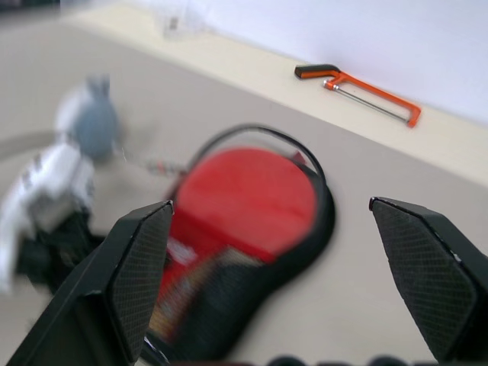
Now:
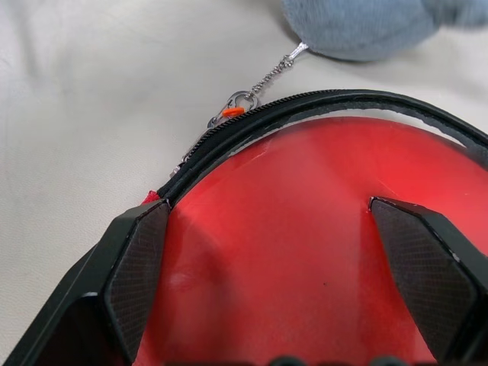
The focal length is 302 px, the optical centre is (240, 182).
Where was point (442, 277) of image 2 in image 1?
on the gripper
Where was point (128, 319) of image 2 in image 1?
on the gripper
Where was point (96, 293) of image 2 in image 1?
on the gripper
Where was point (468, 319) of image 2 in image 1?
on the gripper
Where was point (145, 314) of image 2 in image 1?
on the gripper
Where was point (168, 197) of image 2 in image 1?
on the gripper
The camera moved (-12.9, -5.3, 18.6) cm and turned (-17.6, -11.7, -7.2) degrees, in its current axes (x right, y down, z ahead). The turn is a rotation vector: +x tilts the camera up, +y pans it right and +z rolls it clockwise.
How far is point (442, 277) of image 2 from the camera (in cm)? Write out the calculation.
In image 1: it moves with the camera, so can't triangulate
Depth ≈ 6.8 cm
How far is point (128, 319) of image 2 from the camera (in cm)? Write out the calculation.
In image 1: it moves with the camera, so can't triangulate
Depth ≈ 6.7 cm
